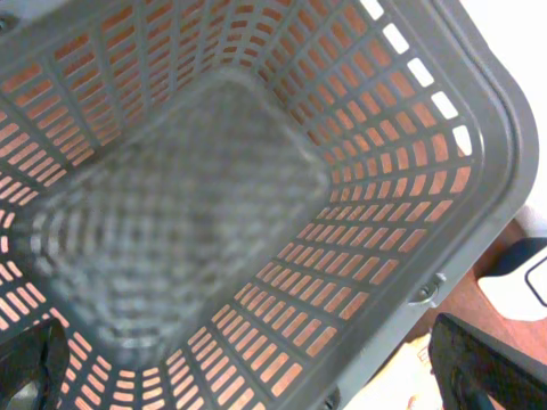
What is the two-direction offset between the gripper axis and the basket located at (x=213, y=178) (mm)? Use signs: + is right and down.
-49, 102
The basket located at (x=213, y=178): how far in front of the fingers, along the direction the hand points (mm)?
365
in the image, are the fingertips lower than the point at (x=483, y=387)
no
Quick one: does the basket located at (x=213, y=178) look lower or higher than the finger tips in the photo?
higher
